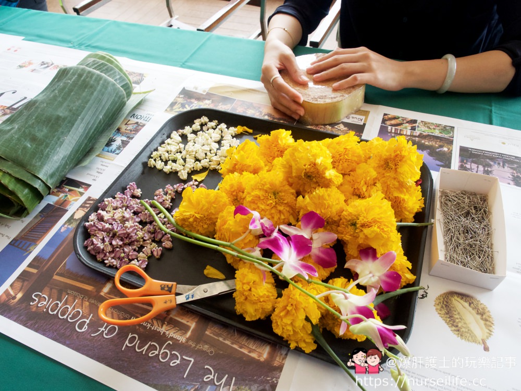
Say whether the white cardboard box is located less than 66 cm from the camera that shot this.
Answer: yes
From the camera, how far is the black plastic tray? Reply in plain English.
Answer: From the viewpoint of this photo, the black plastic tray is 51.4 cm away.
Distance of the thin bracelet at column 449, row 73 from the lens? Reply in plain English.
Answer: The thin bracelet at column 449, row 73 is at a depth of 68.6 cm.
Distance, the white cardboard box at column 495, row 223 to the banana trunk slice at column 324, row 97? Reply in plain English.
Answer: Going straight from the white cardboard box at column 495, row 223 to the banana trunk slice at column 324, row 97 covers 31.2 cm.
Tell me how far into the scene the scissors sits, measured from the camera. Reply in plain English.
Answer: The z-distance from the camera to the scissors is 45.8 cm.
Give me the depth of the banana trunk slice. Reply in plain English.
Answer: From the viewpoint of this photo, the banana trunk slice is 66.2 cm away.
